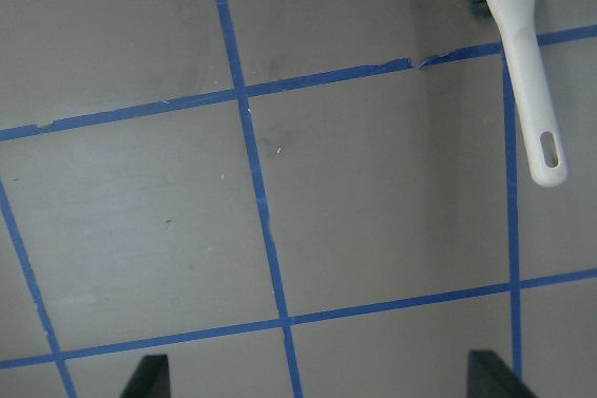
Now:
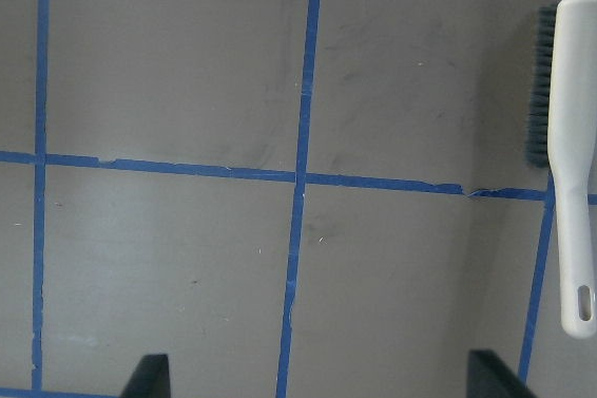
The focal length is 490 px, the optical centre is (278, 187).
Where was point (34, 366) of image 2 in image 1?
[47, 333]
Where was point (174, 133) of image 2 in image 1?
[102, 80]
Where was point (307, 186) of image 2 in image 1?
[250, 100]
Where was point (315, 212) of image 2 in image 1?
[266, 124]
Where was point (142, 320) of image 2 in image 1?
[131, 268]
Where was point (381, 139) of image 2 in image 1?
[313, 31]
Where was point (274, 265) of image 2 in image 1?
[240, 187]
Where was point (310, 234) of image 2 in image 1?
[267, 148]
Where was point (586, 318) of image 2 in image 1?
[555, 164]
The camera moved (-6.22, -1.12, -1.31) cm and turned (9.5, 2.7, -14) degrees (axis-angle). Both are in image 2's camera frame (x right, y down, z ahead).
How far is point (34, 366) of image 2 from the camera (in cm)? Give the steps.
Match in image 1: (47, 333)
Lens distortion: small
With the camera's turn undone = (47, 333) rotated by (-9.5, -2.7, 14) degrees = (-38, 361)
Disparity in x = -38 − 34 = -72 px
Pixels from centre = -38 − 278 = -316 px
Depth = (focal length × move right − pixels from centre × move ahead) / disparity = (490 × (-6.22) − (-316) × (-1.31)) / (-72) = (-3047.8 − 413.96) / (-72) = -3461.76 / (-72) = 48.1 cm
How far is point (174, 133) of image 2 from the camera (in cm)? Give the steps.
Match in image 1: (102, 80)
Lens distortion: small
With the camera's turn undone = (102, 80) rotated by (-9.5, -2.7, 14) degrees = (102, 120)
Disparity in x = 102 − 174 = -72 px
Pixels from centre = 102 − 278 = -176 px
Depth = (focal length × move right − pixels from centre × move ahead) / disparity = (490 × (-6.22) − (-176) × (-1.31)) / (-72) = (-3047.8 − 230.56) / (-72) = -3278.36 / (-72) = 45.5 cm
